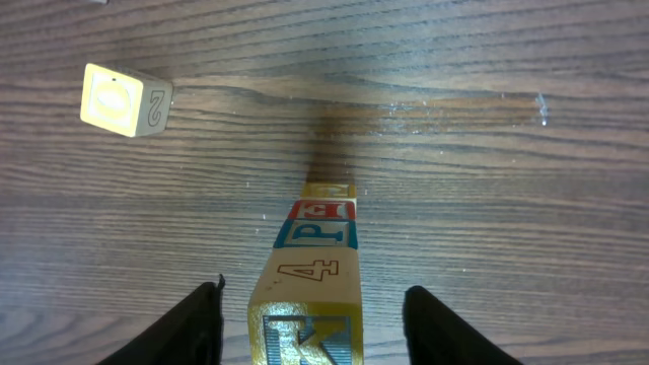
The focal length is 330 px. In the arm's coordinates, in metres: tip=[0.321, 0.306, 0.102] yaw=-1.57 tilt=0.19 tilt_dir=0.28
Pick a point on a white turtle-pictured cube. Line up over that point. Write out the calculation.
White turtle-pictured cube: at (127, 95)
Spot straight below the gripper: (320, 301)
Offset right in the image ~ -0.102 m
Offset up in the image ~ 0.058 m
Image right, in the arm's axes = (cos(yaw), sin(yaw)) = (cos(-1.57), sin(-1.57)) = (0.001, -1.000)
Image up, in the arm's axes = (-sin(yaw), cos(yaw)) = (1.000, 0.001)
Move = offset right * image right + offset up * image up = -0.102 * (0.001, -1.000) + 0.058 * (1.000, 0.001) = (0.058, 0.102) m
Target = tip + move = (0.321, 0.306) + (0.058, 0.102) = (0.379, 0.408) m
Distance to move = sqrt(0.058**2 + 0.102**2) = 0.117 m
Lined up before moving (within 0.02 m)? 0.117 >= 0.02, so no
